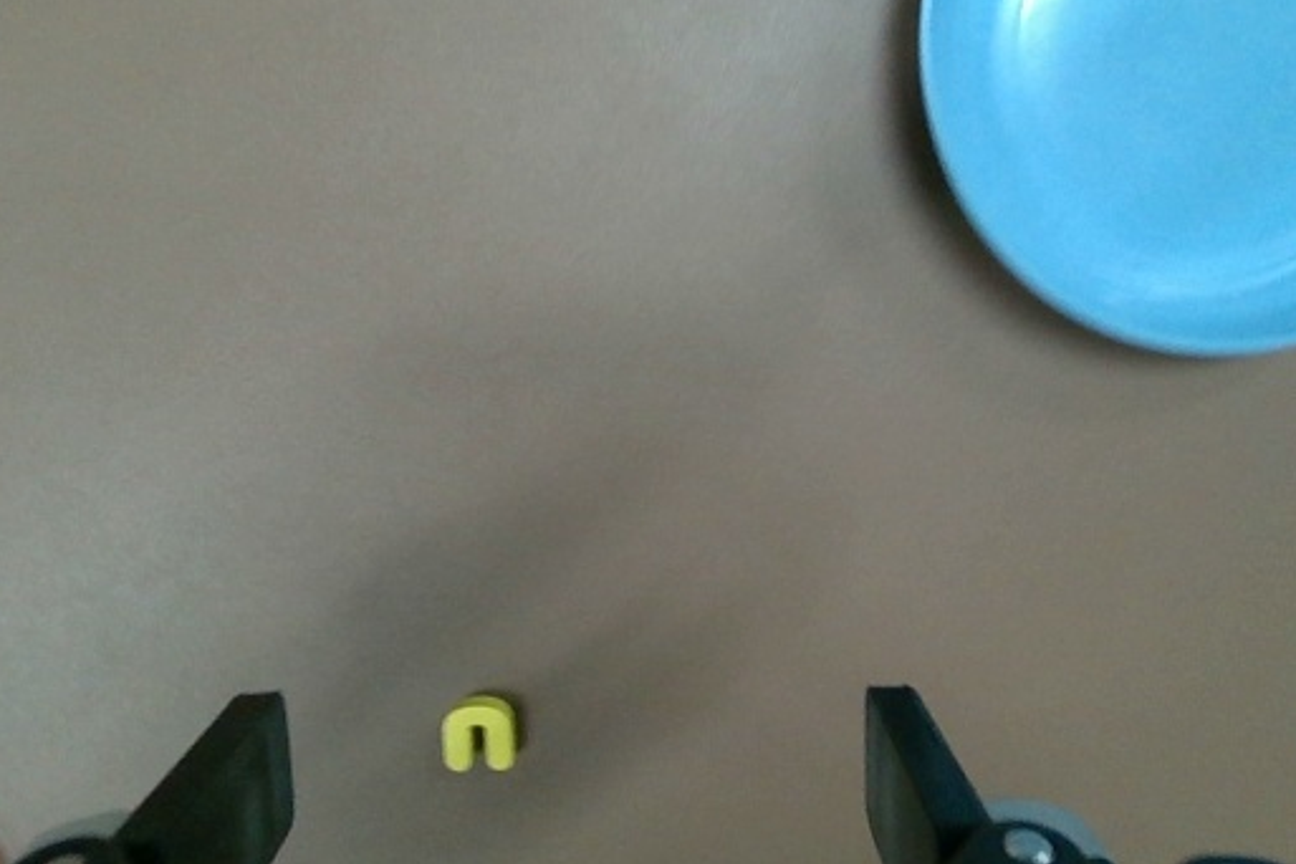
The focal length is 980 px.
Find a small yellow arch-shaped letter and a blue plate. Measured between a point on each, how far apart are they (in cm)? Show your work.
Small yellow arch-shaped letter: pixel (483, 721), depth: about 33.2 cm
Blue plate: pixel (1186, 8), depth: about 31.2 cm
Offset in the image plane: about 32.9 cm
Depth offset = 33.2 - 31.2 = 2.0 cm
Total distance = sqrt(offset in the image plane^2 + depth offset^2) = sqrt(32.9^2 + 2.0^2) = 33.0 cm
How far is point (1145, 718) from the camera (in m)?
0.349
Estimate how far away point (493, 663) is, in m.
0.342
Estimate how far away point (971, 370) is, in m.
0.330
